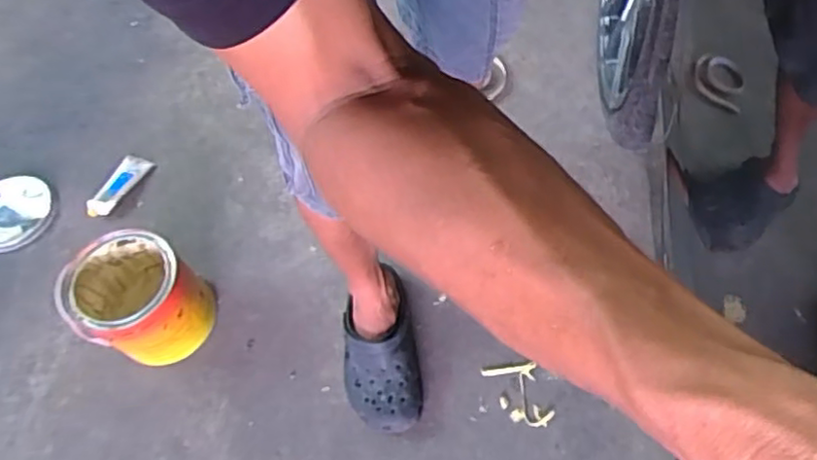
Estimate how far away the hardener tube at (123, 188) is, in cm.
118.1
